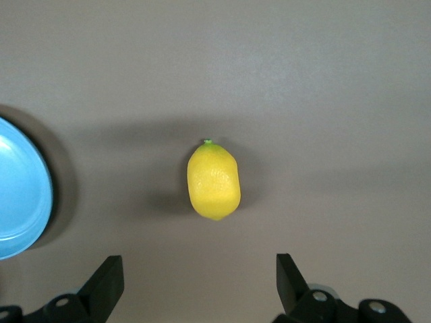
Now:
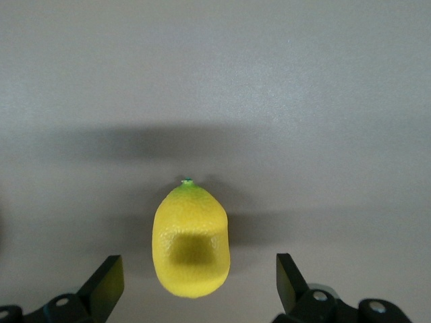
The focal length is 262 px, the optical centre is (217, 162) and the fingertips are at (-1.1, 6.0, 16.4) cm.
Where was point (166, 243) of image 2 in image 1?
[198, 179]
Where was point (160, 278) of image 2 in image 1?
[195, 205]
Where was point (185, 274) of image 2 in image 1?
[212, 200]
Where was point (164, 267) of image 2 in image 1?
[198, 195]
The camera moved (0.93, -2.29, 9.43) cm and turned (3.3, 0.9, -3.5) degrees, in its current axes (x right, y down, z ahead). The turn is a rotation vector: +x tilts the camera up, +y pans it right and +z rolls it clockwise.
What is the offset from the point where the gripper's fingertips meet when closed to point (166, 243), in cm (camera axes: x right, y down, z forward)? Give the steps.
Match in image 1: (198, 179)
Lens distortion: small
With the camera's turn undone = (198, 179) rotated by (-3.3, -0.9, 3.5) degrees = (192, 193)
Disparity in y = 193 - 243 = -50 px
Pixels from centre = 193 - 162 = 31 px
Depth = (focal length * move down - pixels from centre * move ahead) / disparity = (262 * (-2.29) - 31 * 9.43) / (-50) = (-599.98 - 292.33) / (-50) = -892.31 / (-50) = 17.8 cm
Right of the camera = (x - centre x) * depth / focal length = (166 - 217) * 17.8 / 262 = -3.5 cm
Down from the camera = (y - centre y) * depth / focal length = (243 - 162) * 17.8 / 262 = 5.5 cm
From the fingertips = (right, down, depth) - fingertips = (-3.5, 5.5, 17.8) - (-1.1, 6.0, 16.4) = (-2.4, -0.5, 1.4) cm
Is that point where the fingertips would close? maybe
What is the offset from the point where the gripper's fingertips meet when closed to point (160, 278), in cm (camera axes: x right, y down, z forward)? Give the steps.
Match in image 1: (195, 205)
Lens distortion: small
With the camera's turn undone = (195, 205) rotated by (-3.3, -0.9, 3.5) degrees = (188, 219)
Disparity in y = 219 - 278 = -59 px
Pixels from centre = 219 - 162 = 57 px
Depth = (focal length * move down - pixels from centre * move ahead) / disparity = (262 * (-2.29) - 57 * 9.43) / (-59) = (-599.98 - 537.51) / (-59) = -1137.49 / (-59) = 19.3 cm
Right of the camera = (x - centre x) * depth / focal length = (160 - 217) * 19.3 / 262 = -4.2 cm
Down from the camera = (y - centre y) * depth / focal length = (278 - 162) * 19.3 / 262 = 8.5 cm
From the fingertips = (right, down, depth) - fingertips = (-4.2, 8.5, 19.3) - (-1.1, 6.0, 16.4) = (-3.1, 2.5, 2.9) cm
Is that point where the fingertips would close? no
